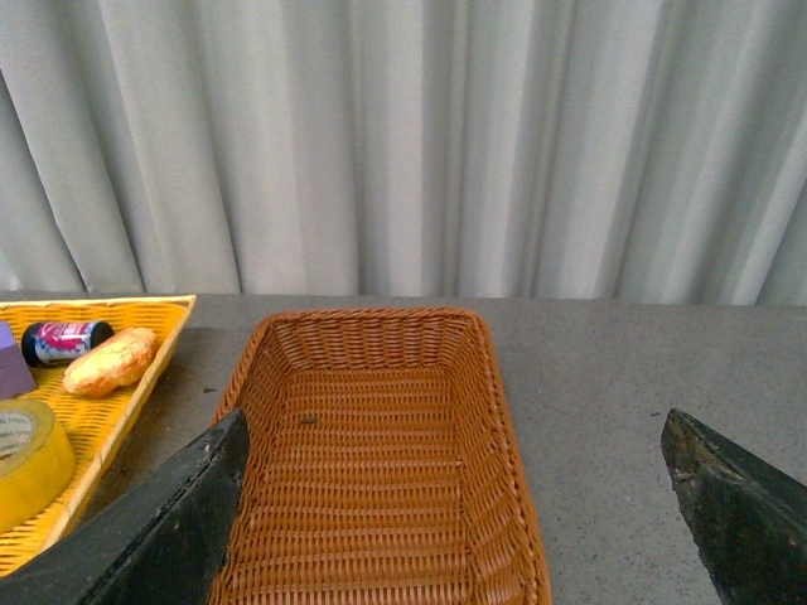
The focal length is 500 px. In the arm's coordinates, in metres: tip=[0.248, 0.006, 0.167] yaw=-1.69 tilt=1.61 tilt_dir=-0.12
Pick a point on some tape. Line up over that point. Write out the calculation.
Tape: at (38, 459)
Where the gripper would land: below the image
Error right in the image ≈ -0.303 m
Error up in the image ≈ 0.212 m
Image right, in the arm's axes = (cos(yaw), sin(yaw)) = (cos(-1.69), sin(-1.69)) = (-0.119, -0.993)
Image up, in the arm's axes = (-sin(yaw), cos(yaw)) = (0.993, -0.119)
Move = error right × image right + error up × image up = -0.303 × (-0.119, -0.993) + 0.212 × (0.993, -0.119) = (0.247, 0.276) m
New position = tip + move = (0.248, 0.006) + (0.247, 0.276) = (0.495, 0.282) m
Distance to move = √(0.247² + 0.276²) = 0.370 m
Lined up to begin with (within 0.02 m)? 0.370 ≥ 0.02, so no
